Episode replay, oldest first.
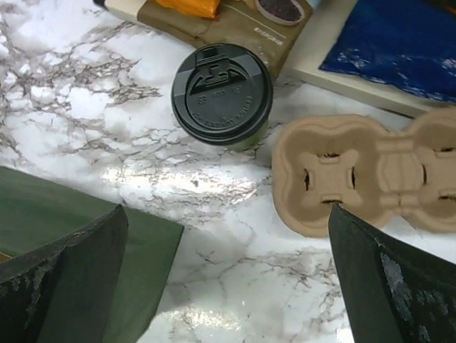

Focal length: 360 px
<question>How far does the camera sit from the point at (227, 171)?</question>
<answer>0.411 m</answer>
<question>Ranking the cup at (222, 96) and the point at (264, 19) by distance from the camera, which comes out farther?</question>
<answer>The point at (264, 19)</answer>
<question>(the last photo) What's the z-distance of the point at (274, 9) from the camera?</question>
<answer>0.355 m</answer>
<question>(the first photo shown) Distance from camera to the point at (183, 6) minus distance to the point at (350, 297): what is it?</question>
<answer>0.258 m</answer>
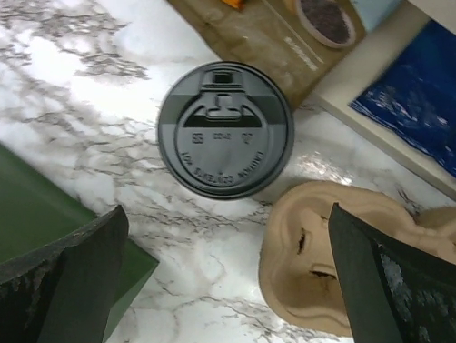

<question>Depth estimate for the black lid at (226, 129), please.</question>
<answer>0.223 m</answer>
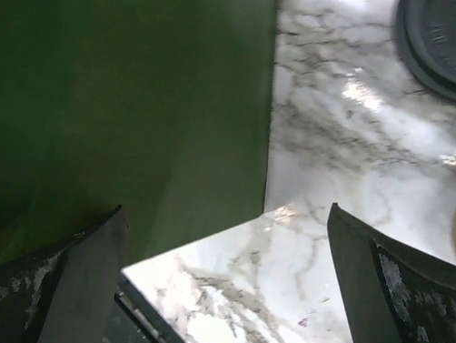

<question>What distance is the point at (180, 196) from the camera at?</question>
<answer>0.194 m</answer>
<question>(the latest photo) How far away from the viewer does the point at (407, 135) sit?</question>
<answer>0.267 m</answer>
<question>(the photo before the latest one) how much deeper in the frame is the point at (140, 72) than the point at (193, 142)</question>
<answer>0.123 m</answer>
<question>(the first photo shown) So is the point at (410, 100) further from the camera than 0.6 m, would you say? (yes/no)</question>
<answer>No</answer>
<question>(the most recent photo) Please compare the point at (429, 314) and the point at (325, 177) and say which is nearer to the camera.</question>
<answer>The point at (429, 314)</answer>
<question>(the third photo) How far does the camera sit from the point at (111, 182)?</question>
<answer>0.145 m</answer>
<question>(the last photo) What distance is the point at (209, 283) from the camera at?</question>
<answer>0.351 m</answer>
